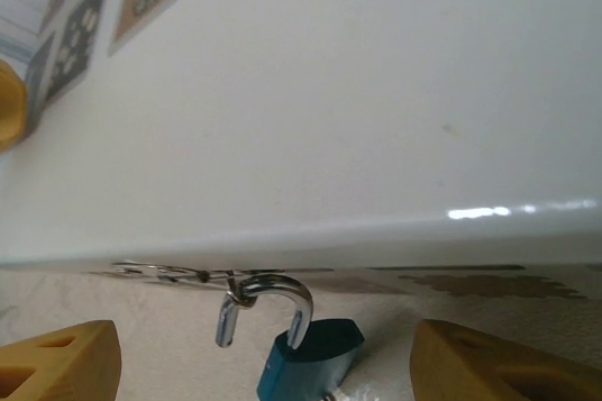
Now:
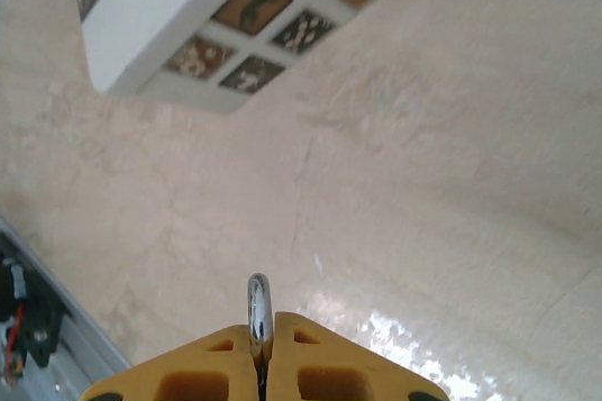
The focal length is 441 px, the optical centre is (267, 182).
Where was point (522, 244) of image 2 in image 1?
out of view
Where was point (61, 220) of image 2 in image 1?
[16, 325]
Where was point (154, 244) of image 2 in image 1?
out of view
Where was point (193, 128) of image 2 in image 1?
[143, 302]
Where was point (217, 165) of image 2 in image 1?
[151, 373]
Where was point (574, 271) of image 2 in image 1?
out of view
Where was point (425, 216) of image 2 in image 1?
out of view
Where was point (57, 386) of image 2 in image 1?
out of view
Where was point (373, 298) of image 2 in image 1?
out of view
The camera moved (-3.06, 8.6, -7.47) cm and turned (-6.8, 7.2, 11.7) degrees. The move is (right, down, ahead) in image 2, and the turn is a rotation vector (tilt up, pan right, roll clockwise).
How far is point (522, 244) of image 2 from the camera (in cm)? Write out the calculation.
Match in image 1: out of view, so can't triangulate
Depth ~ 16.0 cm
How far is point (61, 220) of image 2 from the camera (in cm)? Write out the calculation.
Match in image 1: (16, 325)
Lens distortion: small
Without the rotation = (16, 325) rotated by (6.8, -7.2, -11.7) degrees = (-20, 333)
Disparity in y = 333 - 220 = 113 px
Pixels from centre = 333 - 182 = 151 px
Depth = (focal length * move down - pixels from centre * move ahead) / disparity = (441 * 8.6 - 151 * (-7.47)) / 113 = (3792.6 - (-1127.97)) / 113 = 4920.57 / 113 = 43.5 cm
